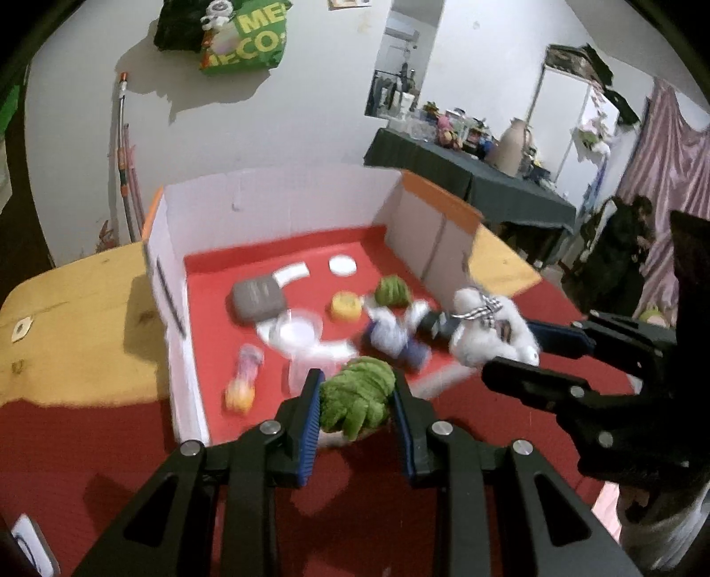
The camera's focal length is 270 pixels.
**Question:** Is the grey case @ (258,300) closer to the camera than the green fuzzy plush? Answer closer if so, farther if not.
**Answer:** Farther

**Question:** If the yellow lid is the reference, is the green fuzzy plush farther from the camera or closer?
**Answer:** Closer

**Question:** Is the yellow lid too wide to go between the gripper's fingers at their full opening of 2 cm? (yes/no)
**Answer:** Yes

**Question:** The green fuzzy plush won't move. To reach it, does the grey case @ (258,300) go up or down in the image?
**Answer:** Down

**Question:** Relative to where the green fuzzy plush is in the frame, is the yellow lid up or down?
**Answer:** Up

